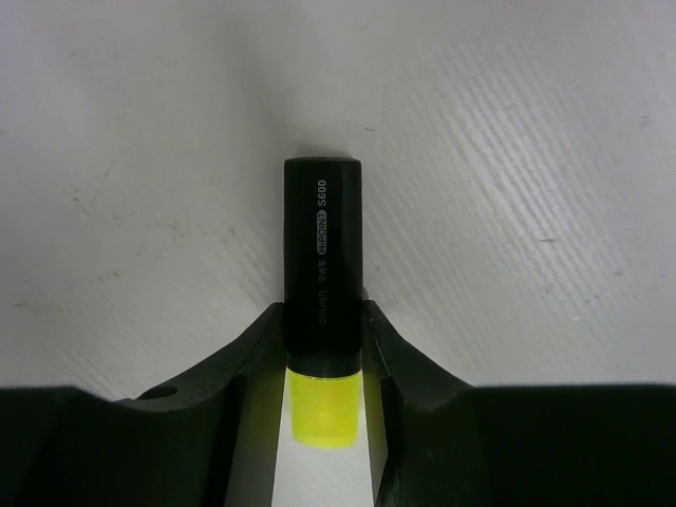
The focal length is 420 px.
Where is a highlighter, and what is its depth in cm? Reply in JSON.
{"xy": [322, 187], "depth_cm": 12.4}
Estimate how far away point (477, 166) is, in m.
0.13
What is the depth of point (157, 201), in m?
0.14
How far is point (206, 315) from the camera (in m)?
0.15
